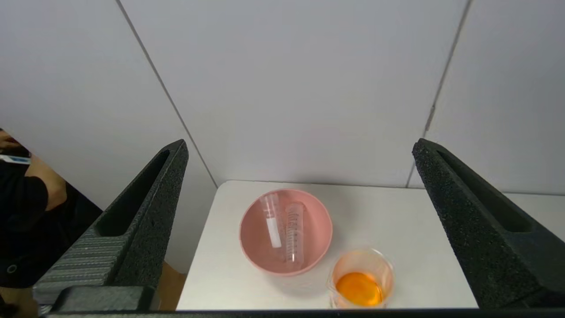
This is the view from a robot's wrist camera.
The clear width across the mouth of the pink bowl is 5.3 inches.
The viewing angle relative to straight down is 39°.
